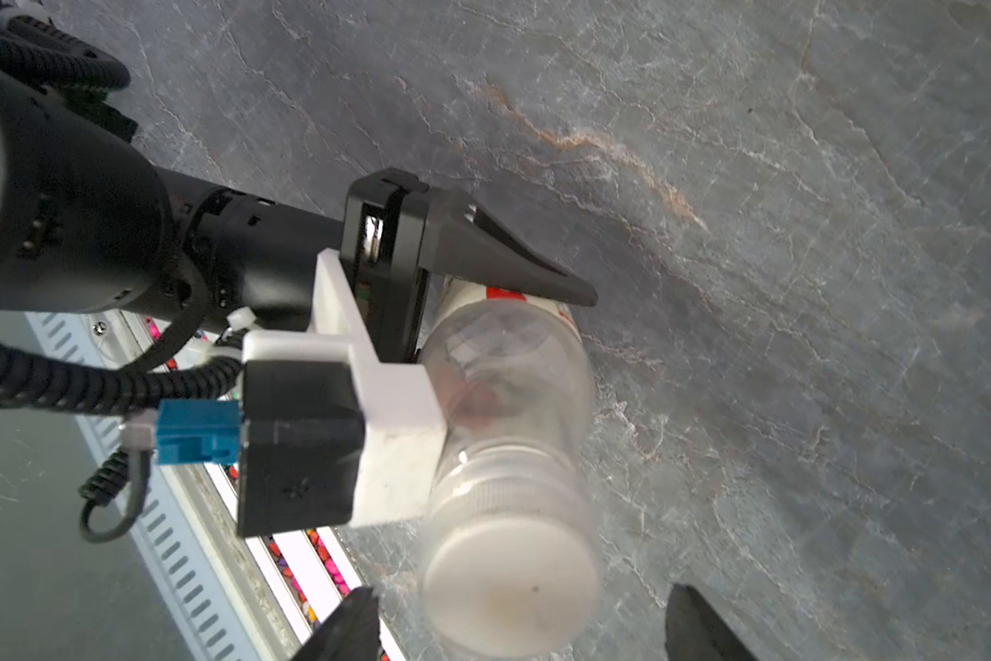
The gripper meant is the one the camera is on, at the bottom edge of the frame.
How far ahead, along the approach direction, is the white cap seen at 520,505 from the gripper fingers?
Approximately 0.8 cm.
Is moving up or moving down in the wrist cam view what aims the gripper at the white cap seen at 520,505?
Up.
